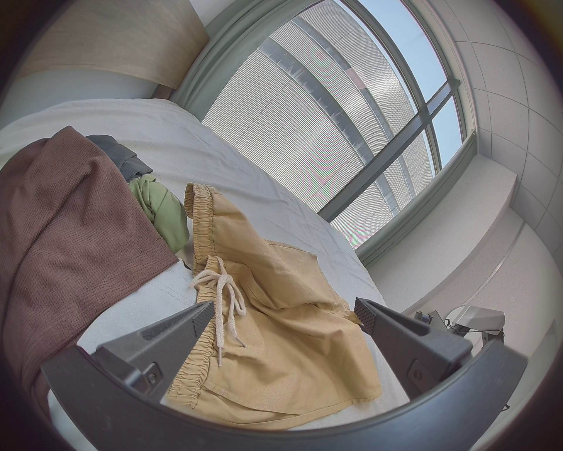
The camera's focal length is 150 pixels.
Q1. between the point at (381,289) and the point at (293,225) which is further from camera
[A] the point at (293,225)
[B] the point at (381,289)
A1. B

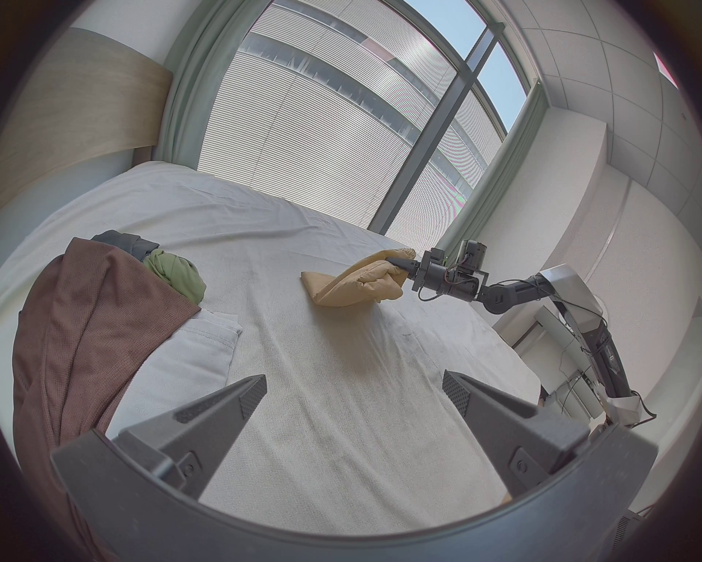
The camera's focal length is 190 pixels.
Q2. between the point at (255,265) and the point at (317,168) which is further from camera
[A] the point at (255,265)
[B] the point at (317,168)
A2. B

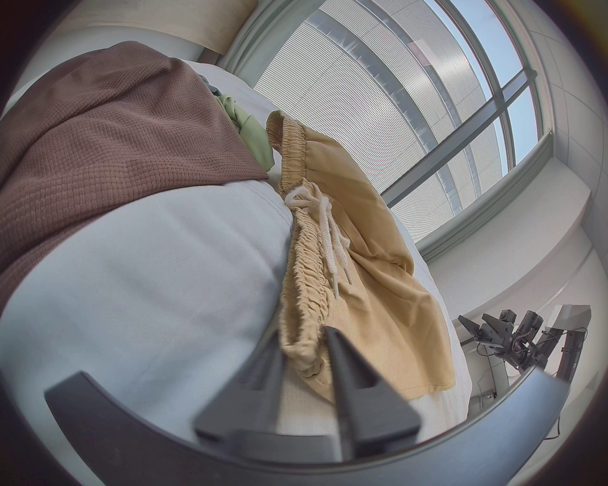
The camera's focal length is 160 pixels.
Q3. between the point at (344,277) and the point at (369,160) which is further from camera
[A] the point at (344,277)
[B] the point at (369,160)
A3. B

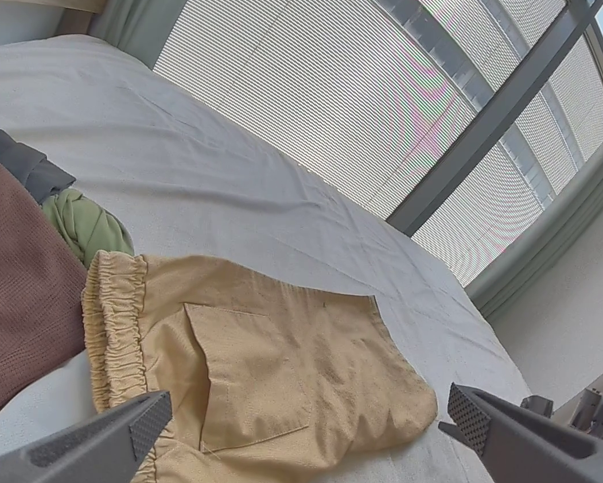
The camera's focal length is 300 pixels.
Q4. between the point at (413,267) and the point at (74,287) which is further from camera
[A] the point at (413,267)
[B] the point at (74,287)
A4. A

